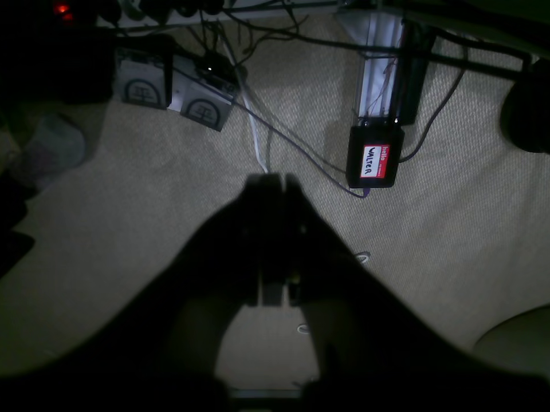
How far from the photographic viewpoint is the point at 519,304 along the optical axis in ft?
3.111

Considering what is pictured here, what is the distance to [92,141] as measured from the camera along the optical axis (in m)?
0.678

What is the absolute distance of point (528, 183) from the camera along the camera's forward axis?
0.716 meters

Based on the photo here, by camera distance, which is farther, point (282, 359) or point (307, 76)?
point (282, 359)

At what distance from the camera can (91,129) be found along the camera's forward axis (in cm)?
66.3

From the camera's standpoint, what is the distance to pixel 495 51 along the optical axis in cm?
56.6

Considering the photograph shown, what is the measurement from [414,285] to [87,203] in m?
0.935

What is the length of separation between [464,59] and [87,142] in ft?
2.563

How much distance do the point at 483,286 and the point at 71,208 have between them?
1168 mm

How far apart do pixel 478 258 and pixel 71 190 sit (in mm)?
1075

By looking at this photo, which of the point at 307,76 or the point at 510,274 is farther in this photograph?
the point at 510,274

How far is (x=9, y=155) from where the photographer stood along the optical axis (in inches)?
25.85

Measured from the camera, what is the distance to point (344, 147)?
0.674 m

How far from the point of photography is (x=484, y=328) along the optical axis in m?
1.033

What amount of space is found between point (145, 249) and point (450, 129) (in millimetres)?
806

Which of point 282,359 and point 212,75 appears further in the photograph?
point 282,359

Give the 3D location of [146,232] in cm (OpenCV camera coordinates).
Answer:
(-34.4, 7.1, 82.5)

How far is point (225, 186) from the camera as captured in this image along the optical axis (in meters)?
0.732

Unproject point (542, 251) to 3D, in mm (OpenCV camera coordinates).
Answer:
(707, 121, 825)

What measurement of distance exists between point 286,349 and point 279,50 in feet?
2.858

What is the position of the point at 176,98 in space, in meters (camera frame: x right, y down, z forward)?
(-0.190, -0.207, 0.596)
